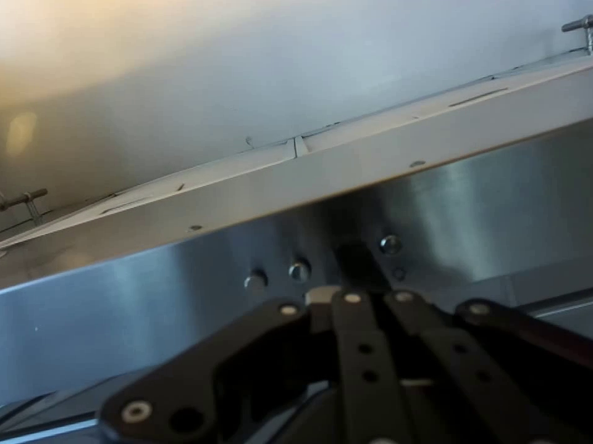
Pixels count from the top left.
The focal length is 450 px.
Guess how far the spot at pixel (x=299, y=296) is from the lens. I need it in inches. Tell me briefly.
Approximately 6.9 inches.
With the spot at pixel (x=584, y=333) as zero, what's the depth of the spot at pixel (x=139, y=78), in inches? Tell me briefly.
It's 16.0 inches deeper.
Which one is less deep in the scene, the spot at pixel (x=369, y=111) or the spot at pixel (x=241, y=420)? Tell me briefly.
Going with the spot at pixel (x=241, y=420).
